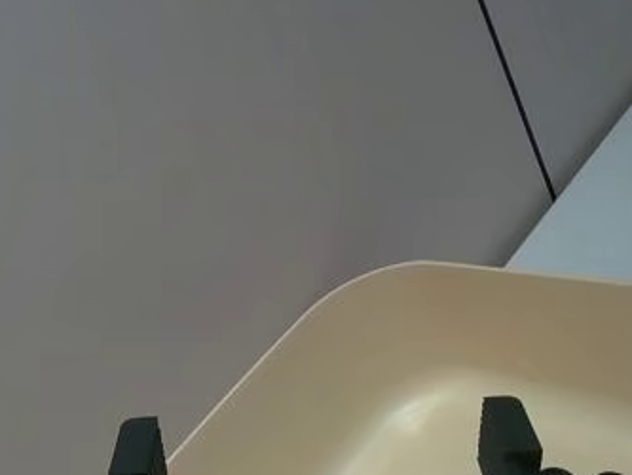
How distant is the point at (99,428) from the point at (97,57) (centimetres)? 13.8 centimetres.
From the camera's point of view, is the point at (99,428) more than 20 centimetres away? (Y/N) Y.
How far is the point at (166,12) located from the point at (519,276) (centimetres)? 17.4 centimetres.
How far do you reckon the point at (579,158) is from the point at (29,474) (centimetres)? 40.5 centimetres.
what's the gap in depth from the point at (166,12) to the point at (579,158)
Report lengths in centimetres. 23.8 centimetres.
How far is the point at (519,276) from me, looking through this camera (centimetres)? 31.3 centimetres.
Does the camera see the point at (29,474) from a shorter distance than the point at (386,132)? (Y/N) Y.
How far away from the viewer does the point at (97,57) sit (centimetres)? 26.2 centimetres.
